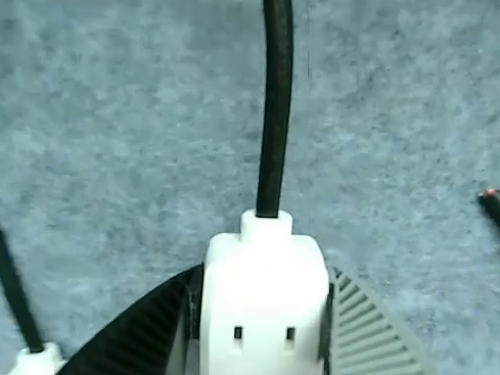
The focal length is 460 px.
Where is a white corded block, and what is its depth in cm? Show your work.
Pixel: (266, 276)
Endpoints: (201, 318), (320, 326)
Apparent size = √((320 - 201)² + (326 - 318)²) = 119 px
True size ≈ 2.8 cm
Distance from the camera = focal length · true size / apparent size = 460 · 2.8 / 119 = 10.8 cm
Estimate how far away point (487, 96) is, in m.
0.103
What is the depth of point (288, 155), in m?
0.111
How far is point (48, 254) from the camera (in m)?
0.127
